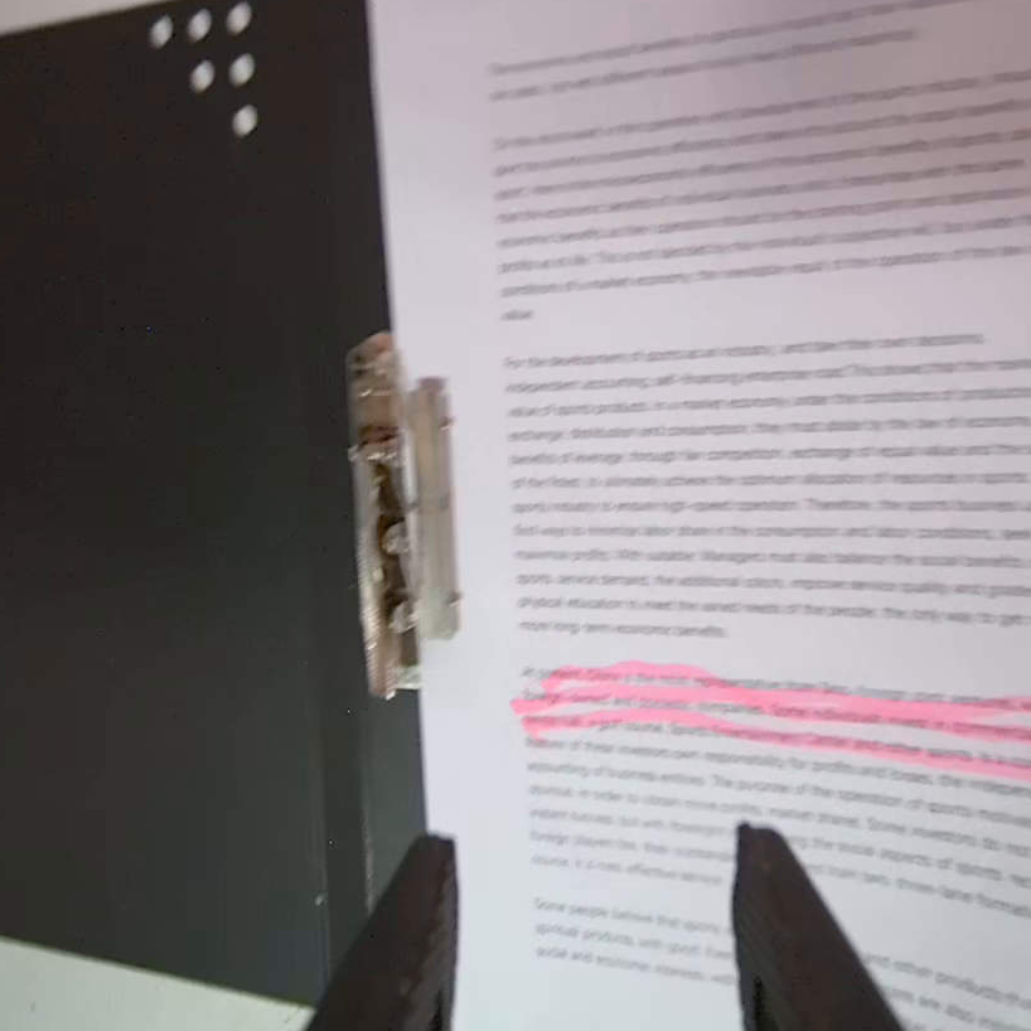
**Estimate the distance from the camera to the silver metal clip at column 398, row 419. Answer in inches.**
About 10.1 in

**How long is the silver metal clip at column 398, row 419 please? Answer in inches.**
About 3.9 in

